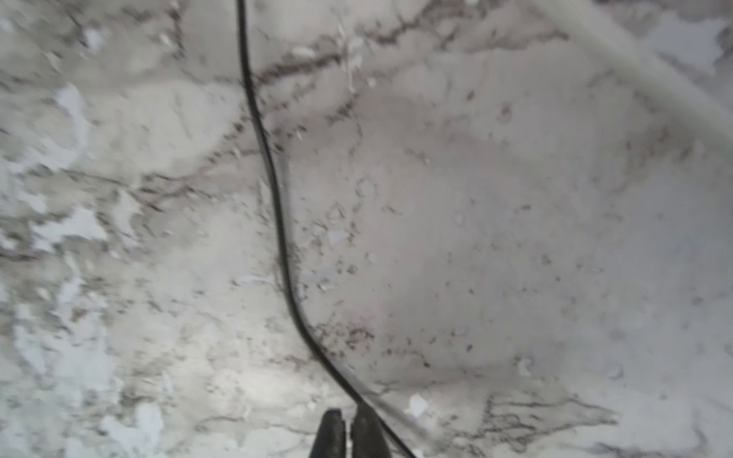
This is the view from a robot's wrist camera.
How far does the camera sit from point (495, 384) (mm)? 123mm
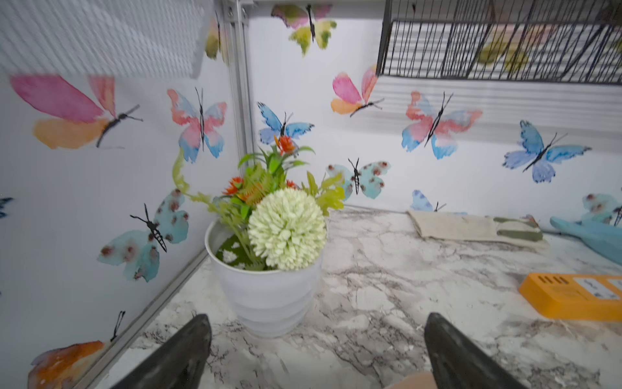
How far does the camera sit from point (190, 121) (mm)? 398mm
